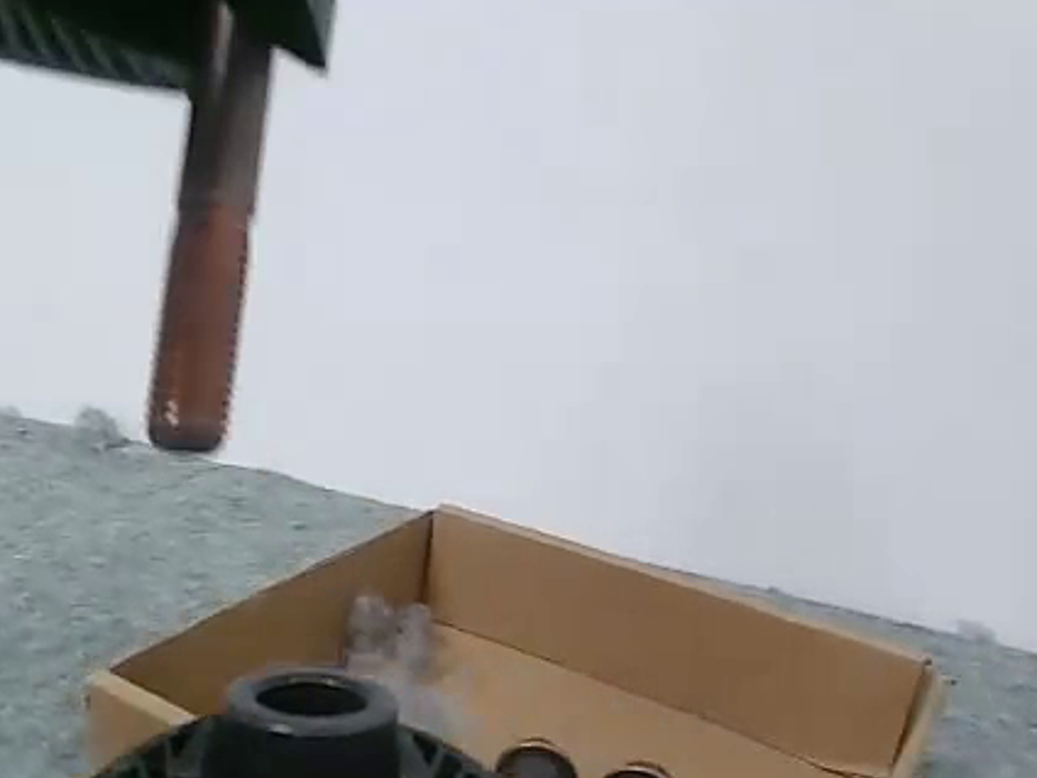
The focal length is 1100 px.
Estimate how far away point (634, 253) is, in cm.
41.6
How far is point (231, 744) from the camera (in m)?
0.11
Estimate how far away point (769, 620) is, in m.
0.31
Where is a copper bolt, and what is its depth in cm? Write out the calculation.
Location: (206, 280)
Endpoints: (183, 451), (240, 27)
Span in pixels = sqrt((240 - 183)**2 + (451 - 27)**2) = 428 px
Actual span ~ 4.9 cm
Distance = focal length * actual span / span in pixels = 1100 * 4.9 / 428 = 12.6 cm
